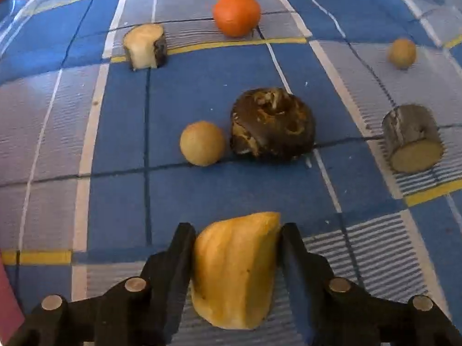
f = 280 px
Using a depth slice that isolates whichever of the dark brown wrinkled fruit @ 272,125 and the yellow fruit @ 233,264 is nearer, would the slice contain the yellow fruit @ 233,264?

yes

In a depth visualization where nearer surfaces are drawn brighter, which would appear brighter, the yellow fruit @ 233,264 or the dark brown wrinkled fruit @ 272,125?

the yellow fruit

